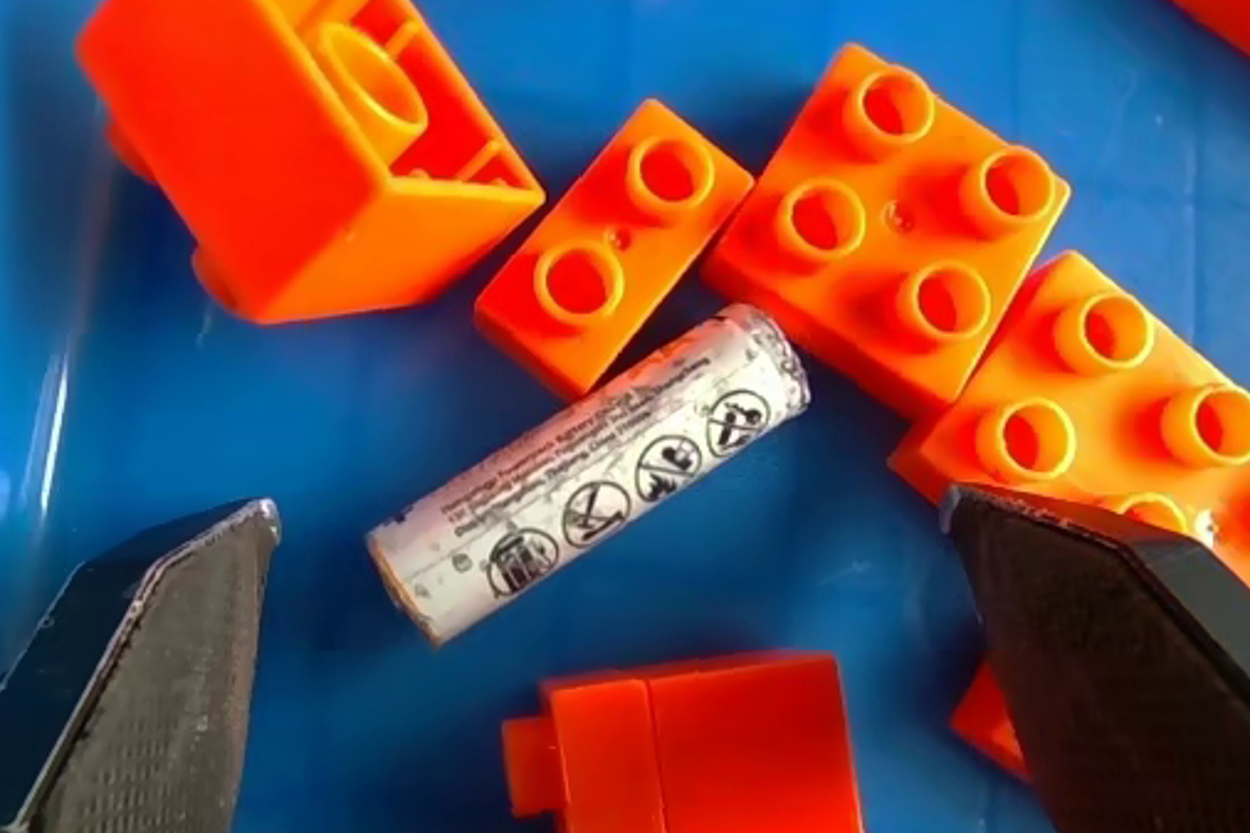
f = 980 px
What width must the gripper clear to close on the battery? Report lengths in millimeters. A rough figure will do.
14mm
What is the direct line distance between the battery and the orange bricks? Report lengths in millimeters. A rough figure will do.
46mm
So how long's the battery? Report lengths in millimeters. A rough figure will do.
50mm
